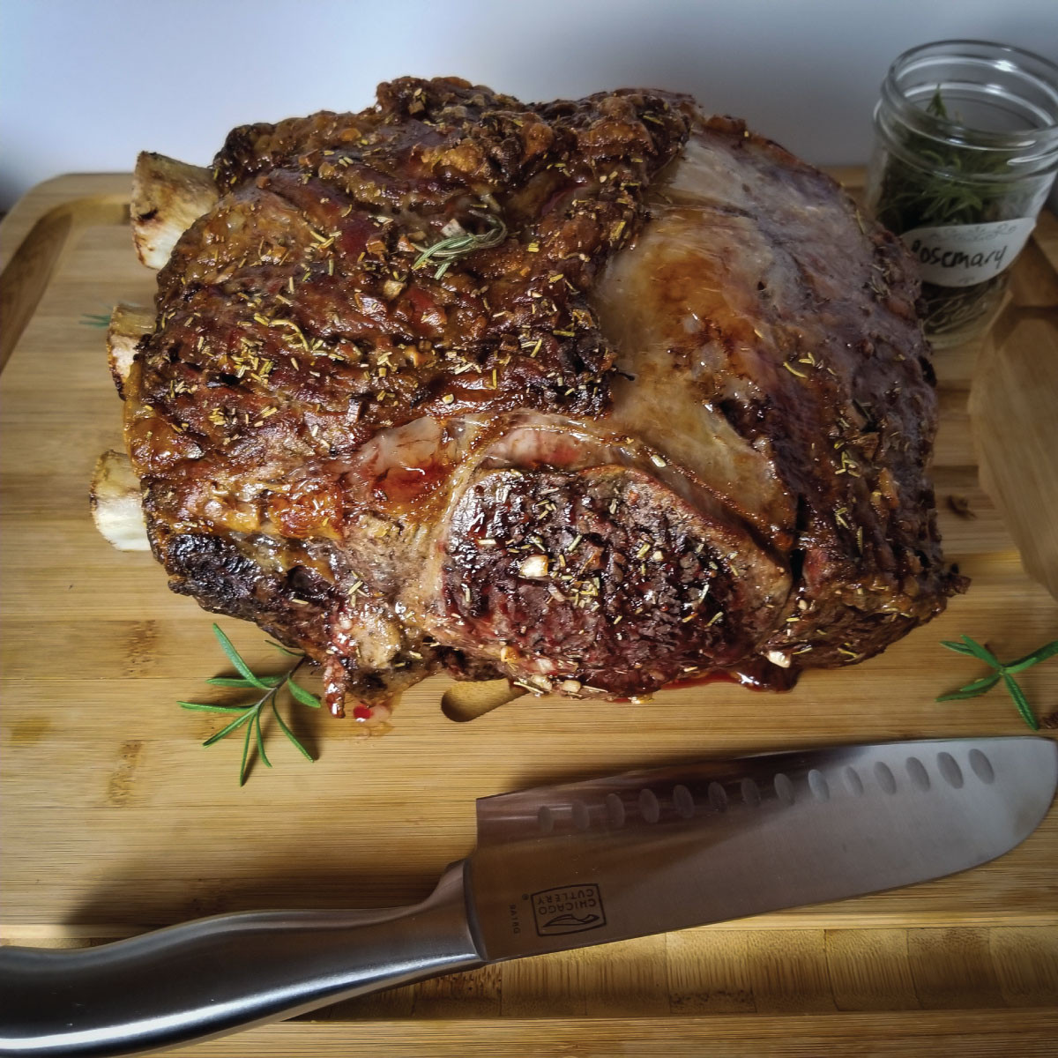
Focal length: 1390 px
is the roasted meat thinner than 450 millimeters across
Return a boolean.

true

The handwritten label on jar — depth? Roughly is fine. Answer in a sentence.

Relative to the camera, the handwritten label on jar sits at a depth of 483 millimeters.

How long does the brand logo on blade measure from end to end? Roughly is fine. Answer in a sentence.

The actual length of the brand logo on blade is close to 19 millimeters.

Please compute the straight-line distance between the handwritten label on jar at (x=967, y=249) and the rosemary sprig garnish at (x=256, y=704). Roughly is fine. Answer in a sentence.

As the crow flies, the handwritten label on jar at (x=967, y=249) to the rosemary sprig garnish at (x=256, y=704) is 286 millimeters.

